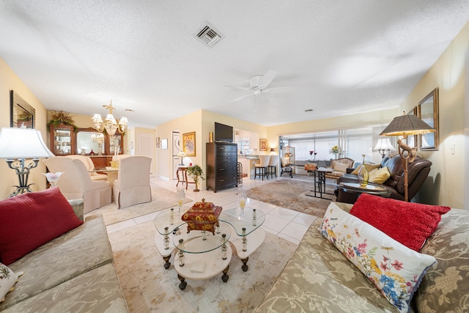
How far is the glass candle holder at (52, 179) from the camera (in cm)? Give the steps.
Endpoints: (43, 174), (62, 173)
Physical size: about 25.6 cm
Apparent size = sqrt((62 - 43)^2 + (174 - 173)^2) = 19 px
Focal length: about 140 px
Distance from the camera = focal length * physical size / apparent size = 140 * 25.6 / 19 = 188.6 cm
